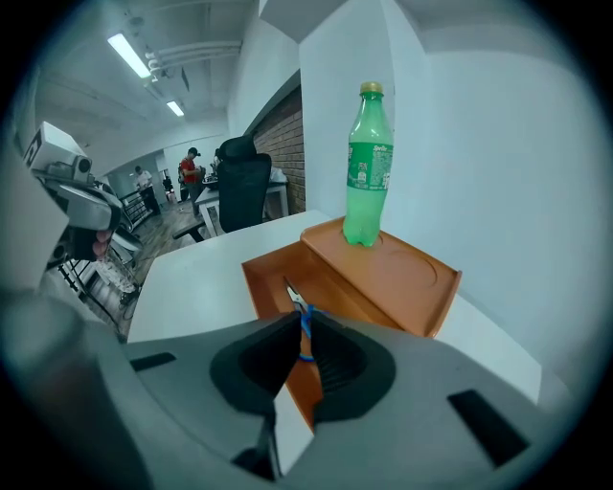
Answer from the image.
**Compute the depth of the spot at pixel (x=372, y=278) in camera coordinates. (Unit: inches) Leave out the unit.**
7.0

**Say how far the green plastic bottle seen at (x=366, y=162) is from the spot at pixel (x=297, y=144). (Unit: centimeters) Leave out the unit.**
97.6

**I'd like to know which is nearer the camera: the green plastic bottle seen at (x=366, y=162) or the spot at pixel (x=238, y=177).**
green plastic bottle seen at (x=366, y=162)

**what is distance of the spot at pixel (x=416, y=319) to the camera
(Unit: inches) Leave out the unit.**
4.8

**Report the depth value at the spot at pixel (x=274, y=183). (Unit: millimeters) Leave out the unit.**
1217

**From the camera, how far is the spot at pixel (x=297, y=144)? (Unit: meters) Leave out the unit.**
0.911

